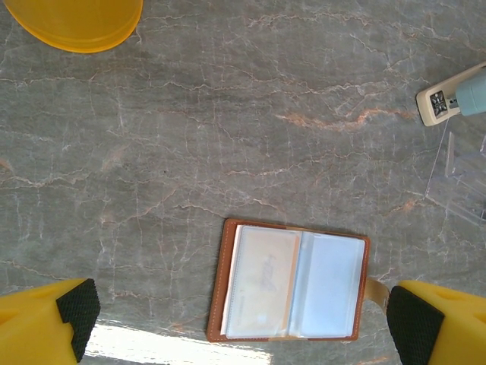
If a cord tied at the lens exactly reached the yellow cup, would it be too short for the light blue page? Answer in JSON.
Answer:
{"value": "yes"}
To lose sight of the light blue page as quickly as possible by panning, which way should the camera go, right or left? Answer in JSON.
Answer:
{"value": "left"}
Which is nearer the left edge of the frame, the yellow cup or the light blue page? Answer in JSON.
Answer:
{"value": "the yellow cup"}
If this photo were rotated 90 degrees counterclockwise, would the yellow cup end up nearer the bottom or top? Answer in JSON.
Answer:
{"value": "bottom"}
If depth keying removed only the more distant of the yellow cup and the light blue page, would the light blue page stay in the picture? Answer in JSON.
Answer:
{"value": "no"}
